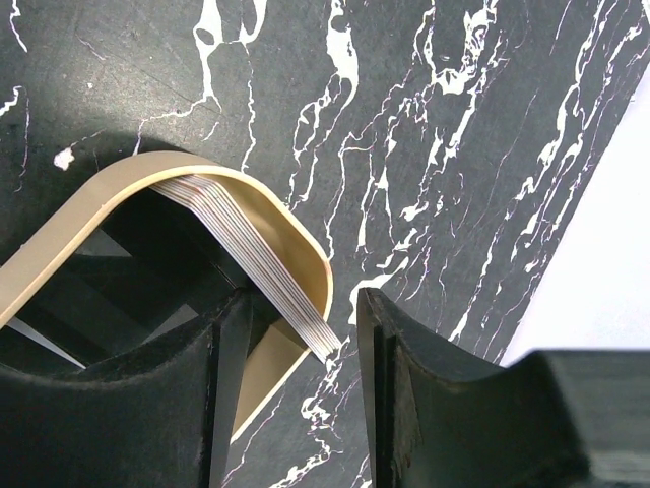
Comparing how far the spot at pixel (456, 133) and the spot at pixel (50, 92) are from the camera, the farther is the spot at pixel (456, 133).
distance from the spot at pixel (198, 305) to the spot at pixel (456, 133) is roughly 18.1 cm
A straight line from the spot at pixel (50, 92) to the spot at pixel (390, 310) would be 12.6 cm long.
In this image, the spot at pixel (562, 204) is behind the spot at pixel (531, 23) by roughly 11.6 cm.
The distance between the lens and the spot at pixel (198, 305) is 17.2 cm.
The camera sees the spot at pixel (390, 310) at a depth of 11.3 cm.
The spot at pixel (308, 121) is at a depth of 18.3 cm.
